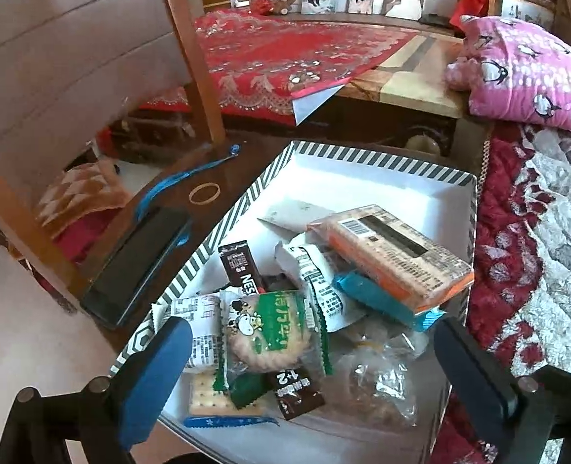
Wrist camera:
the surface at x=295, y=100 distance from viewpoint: 56.3 centimeters
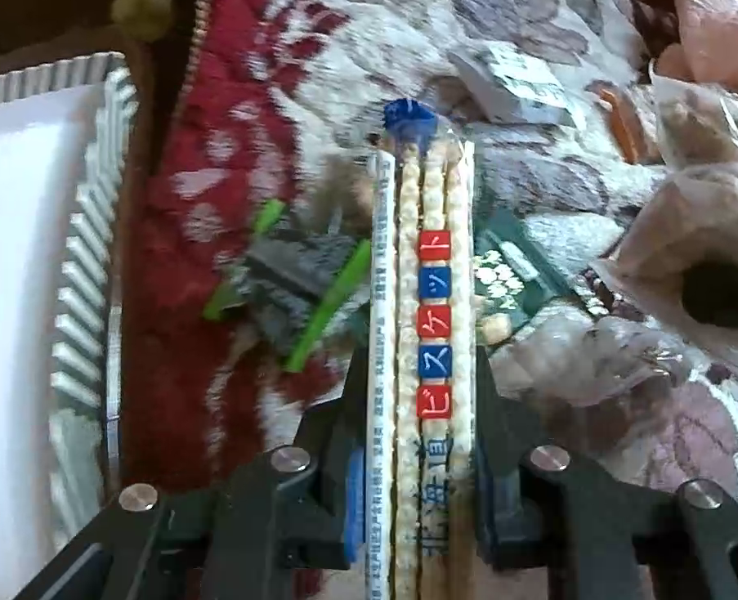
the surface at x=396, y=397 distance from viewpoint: 9.0 centimeters
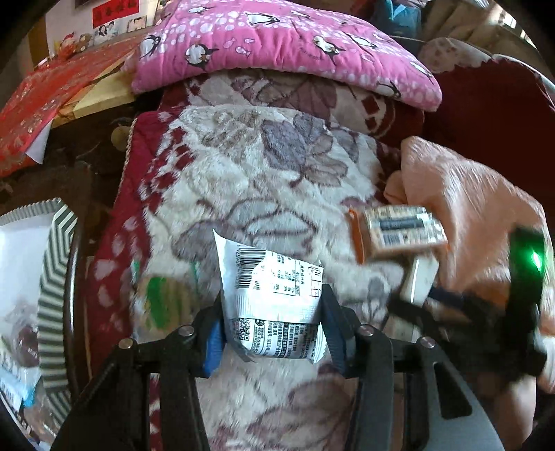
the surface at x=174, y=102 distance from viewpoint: 27.4 centimeters
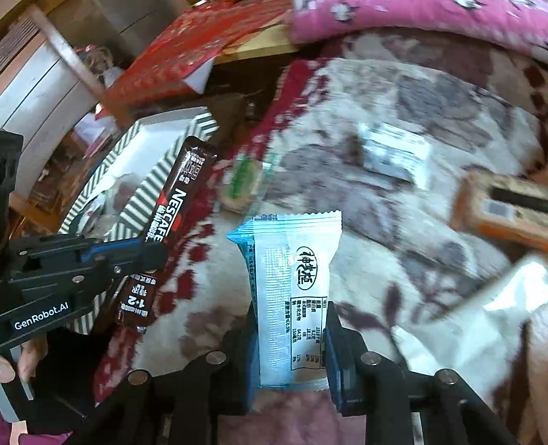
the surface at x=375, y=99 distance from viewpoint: 26.6 centimeters
